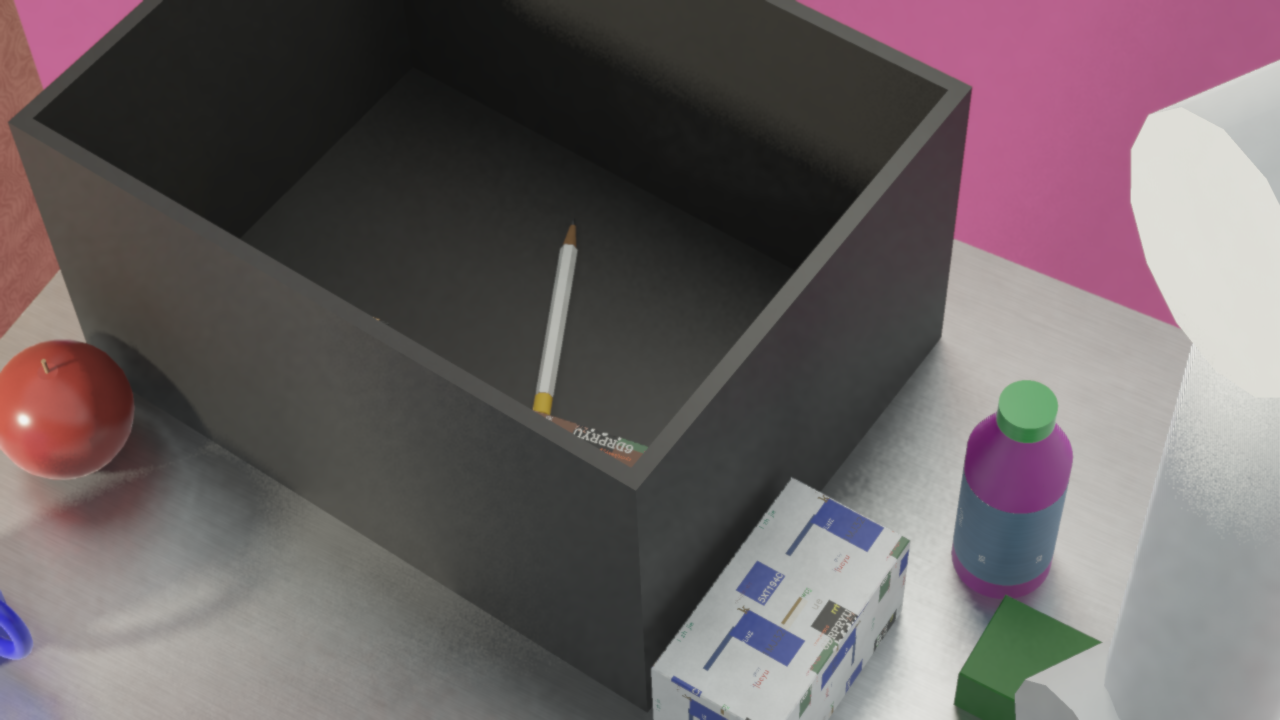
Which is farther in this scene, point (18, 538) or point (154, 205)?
point (18, 538)

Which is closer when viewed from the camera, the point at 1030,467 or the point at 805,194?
the point at 1030,467

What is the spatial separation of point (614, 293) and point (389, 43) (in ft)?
0.737

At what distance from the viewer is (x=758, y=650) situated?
1.248 meters

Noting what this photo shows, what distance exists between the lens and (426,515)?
4.286 ft

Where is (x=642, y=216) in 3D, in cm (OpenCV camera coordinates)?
(0.2, -8.8, 150.7)

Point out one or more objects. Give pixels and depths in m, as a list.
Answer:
- pencil (556, 323): 1.449 m

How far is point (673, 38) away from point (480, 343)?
21.6 cm

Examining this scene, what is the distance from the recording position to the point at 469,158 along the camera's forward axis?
5.045ft

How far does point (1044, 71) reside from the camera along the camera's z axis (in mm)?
2386

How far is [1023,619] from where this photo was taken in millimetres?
1299

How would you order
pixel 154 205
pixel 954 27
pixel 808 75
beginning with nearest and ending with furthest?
1. pixel 154 205
2. pixel 808 75
3. pixel 954 27

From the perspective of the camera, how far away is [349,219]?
1.512 m

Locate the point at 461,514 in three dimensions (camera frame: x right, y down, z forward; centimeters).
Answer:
(-9.3, 8.0, 127.7)

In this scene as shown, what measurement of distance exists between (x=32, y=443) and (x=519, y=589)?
288 millimetres

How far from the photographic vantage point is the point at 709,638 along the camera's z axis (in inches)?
49.32

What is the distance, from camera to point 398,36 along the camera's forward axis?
5.086 ft

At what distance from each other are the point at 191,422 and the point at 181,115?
17.7cm
